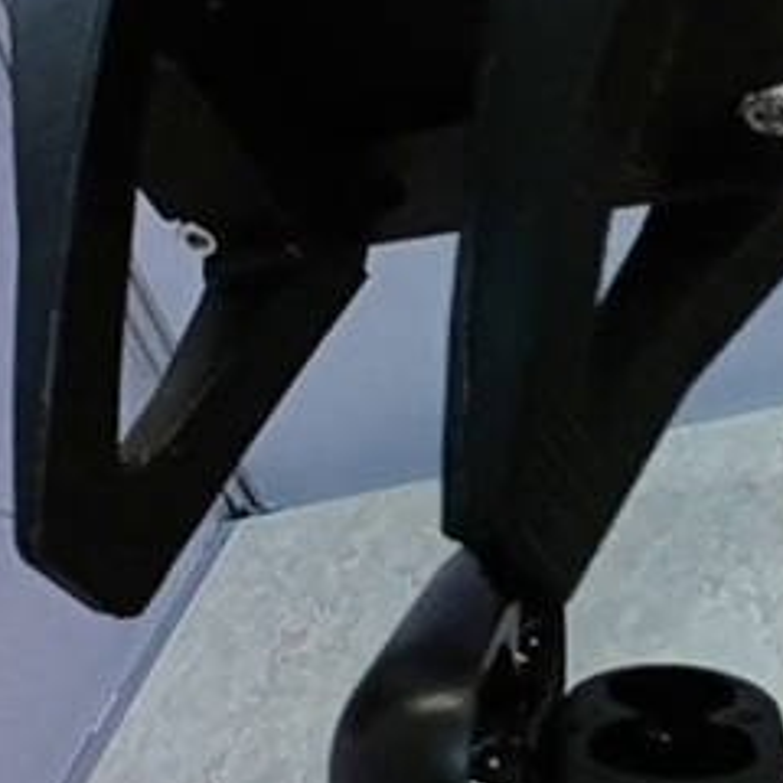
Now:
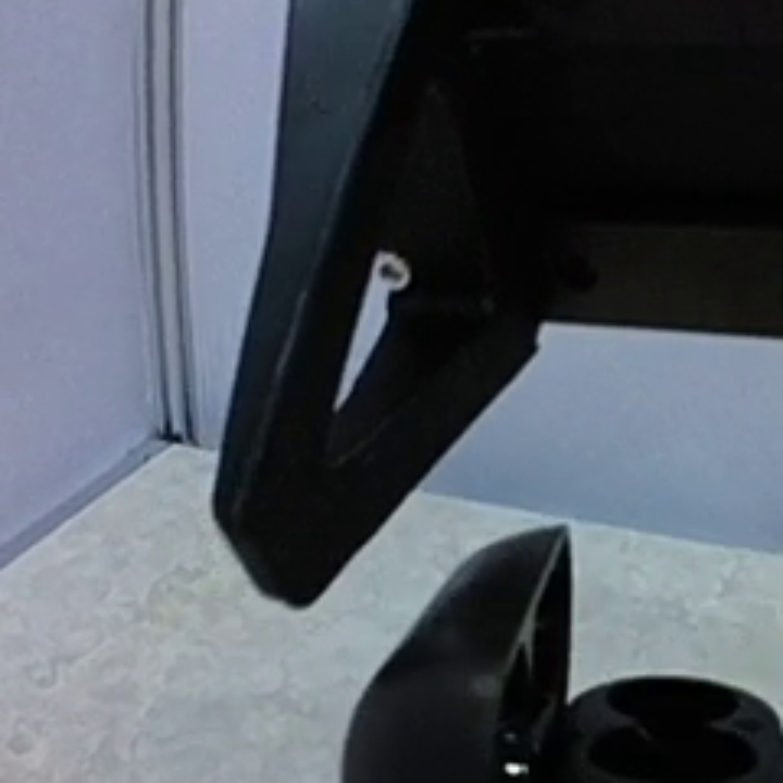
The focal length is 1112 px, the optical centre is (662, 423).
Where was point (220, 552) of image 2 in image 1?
[316, 605]
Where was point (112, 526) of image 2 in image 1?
[213, 622]
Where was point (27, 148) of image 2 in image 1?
out of view
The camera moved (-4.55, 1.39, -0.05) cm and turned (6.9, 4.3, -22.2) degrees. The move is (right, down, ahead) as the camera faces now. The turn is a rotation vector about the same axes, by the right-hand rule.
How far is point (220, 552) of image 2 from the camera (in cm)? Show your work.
In image 1: (316, 605)
Lens distortion: too large to triangulate
Depth ≈ 75.8 cm
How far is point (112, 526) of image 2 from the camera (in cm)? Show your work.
In image 1: (213, 622)
Lens distortion: too large to triangulate
Depth ≈ 77.2 cm
